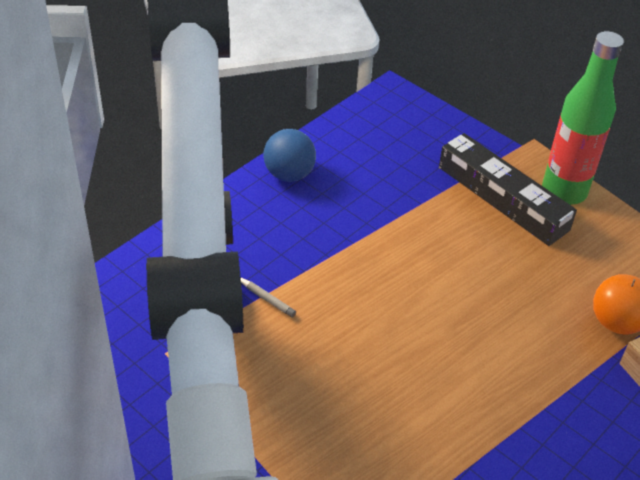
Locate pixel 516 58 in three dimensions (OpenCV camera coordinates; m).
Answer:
(0.547, -0.505, 2.741)

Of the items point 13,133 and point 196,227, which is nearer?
point 13,133

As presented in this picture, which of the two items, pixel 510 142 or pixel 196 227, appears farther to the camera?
pixel 510 142

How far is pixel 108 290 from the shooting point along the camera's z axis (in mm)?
1128

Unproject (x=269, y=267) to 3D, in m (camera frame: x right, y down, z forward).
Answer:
(-0.060, 0.032, 1.162)

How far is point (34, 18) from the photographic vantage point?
541 millimetres

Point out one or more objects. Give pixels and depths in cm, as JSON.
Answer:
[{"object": "ball", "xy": [289, 155], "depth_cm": 121.7}, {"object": "bottle", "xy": [584, 124], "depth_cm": 116.2}]

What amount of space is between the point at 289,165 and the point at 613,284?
410mm

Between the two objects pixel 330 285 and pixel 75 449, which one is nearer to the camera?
pixel 75 449

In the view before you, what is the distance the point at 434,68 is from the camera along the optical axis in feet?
8.837

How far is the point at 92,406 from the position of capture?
72.6 centimetres

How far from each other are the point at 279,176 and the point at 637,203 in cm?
137.9

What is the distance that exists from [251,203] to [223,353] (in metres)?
0.607

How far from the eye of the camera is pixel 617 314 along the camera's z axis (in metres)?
1.074

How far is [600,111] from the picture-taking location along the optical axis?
1151 millimetres

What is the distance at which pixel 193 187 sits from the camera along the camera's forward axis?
689mm

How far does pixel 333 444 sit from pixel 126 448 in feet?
0.713

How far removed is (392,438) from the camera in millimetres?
1006
